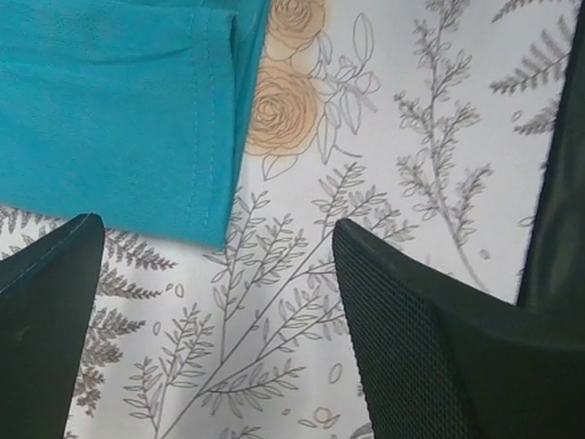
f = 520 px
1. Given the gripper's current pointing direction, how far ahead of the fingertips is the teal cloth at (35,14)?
Approx. 9.7 cm.
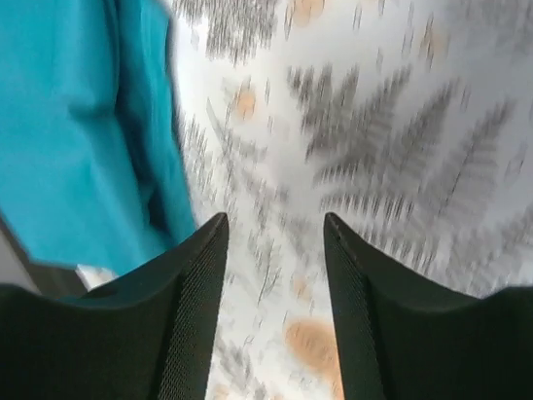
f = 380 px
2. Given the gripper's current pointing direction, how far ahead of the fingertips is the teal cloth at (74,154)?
Approx. 7.5 cm.
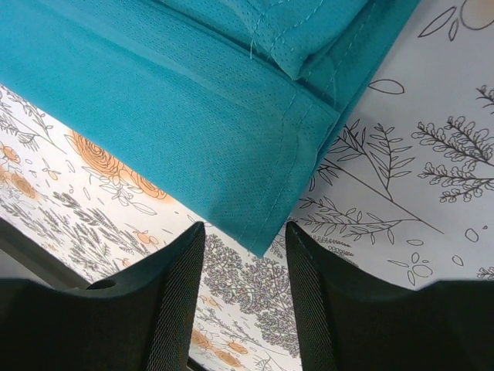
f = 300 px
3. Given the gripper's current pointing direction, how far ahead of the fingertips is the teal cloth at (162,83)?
Approx. 3.7 cm.
